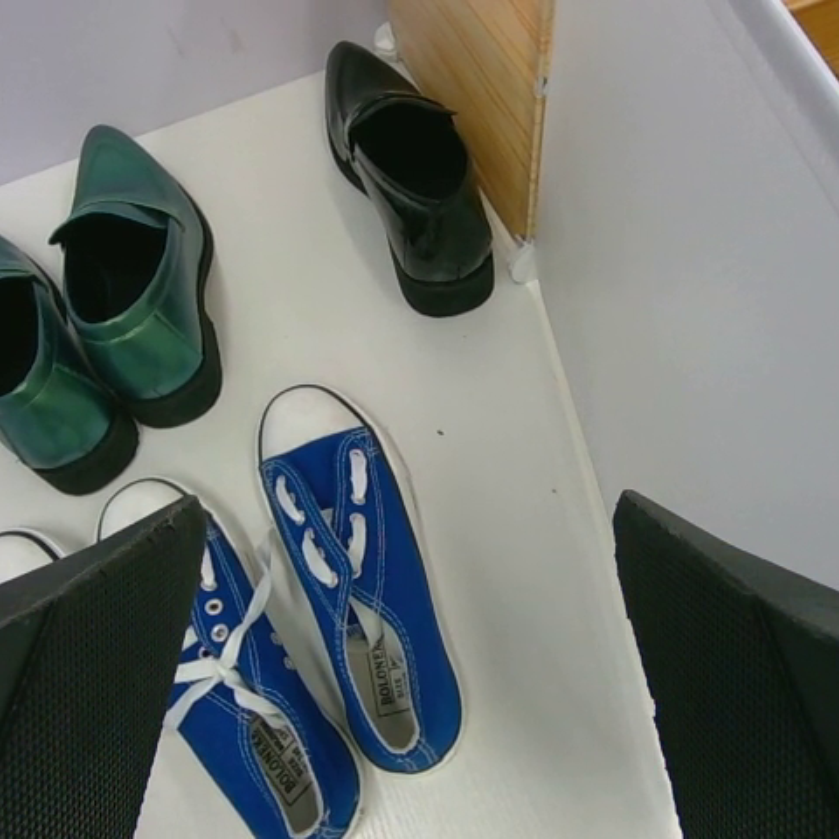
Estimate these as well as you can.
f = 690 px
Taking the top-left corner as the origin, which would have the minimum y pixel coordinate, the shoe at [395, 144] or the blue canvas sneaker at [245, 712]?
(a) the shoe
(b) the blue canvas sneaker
(a)
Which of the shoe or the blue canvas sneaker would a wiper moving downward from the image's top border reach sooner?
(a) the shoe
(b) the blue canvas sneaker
(a)
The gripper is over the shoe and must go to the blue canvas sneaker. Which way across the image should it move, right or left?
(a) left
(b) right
(a)
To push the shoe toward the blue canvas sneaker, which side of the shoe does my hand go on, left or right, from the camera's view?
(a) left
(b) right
(b)
